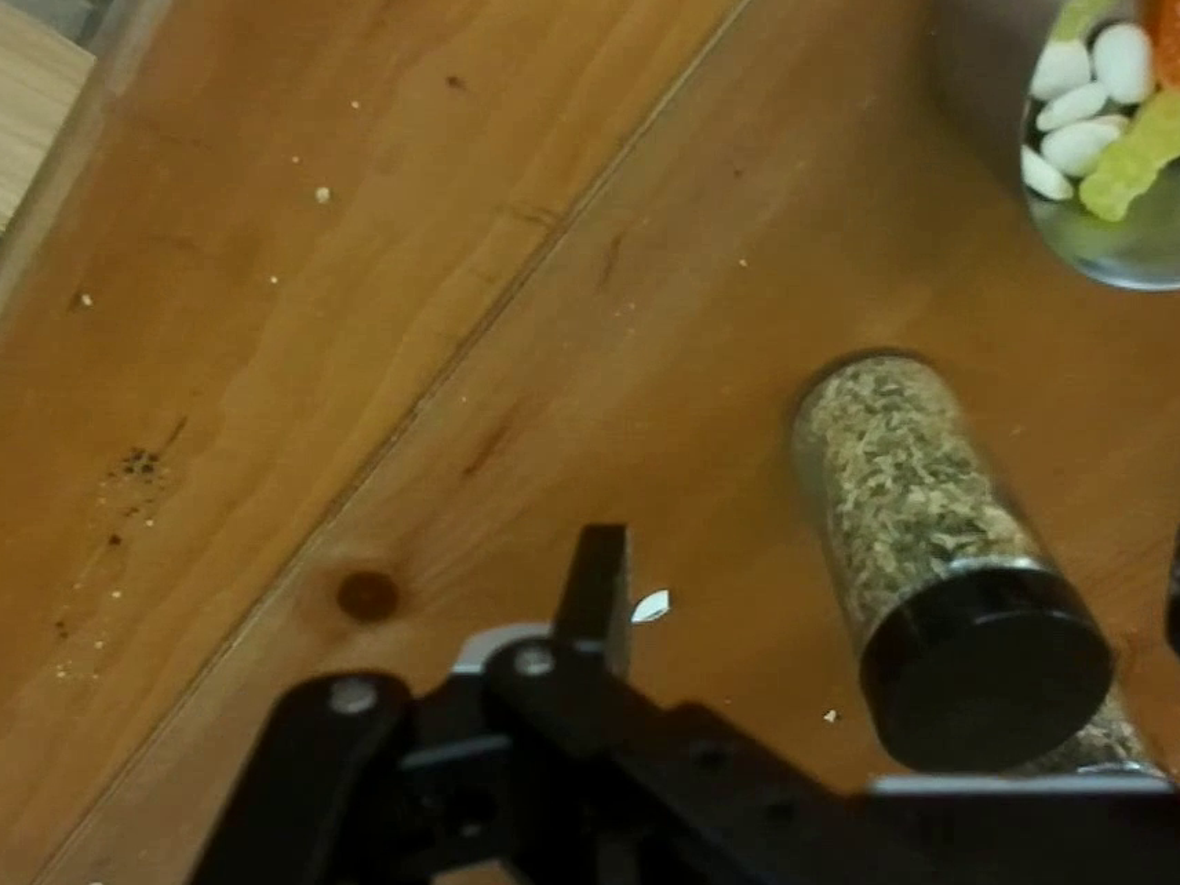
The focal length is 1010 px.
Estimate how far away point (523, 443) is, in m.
0.245
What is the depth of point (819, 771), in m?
0.337
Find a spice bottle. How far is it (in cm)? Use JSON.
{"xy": [983, 651], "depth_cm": 17.7}
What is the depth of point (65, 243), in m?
0.203
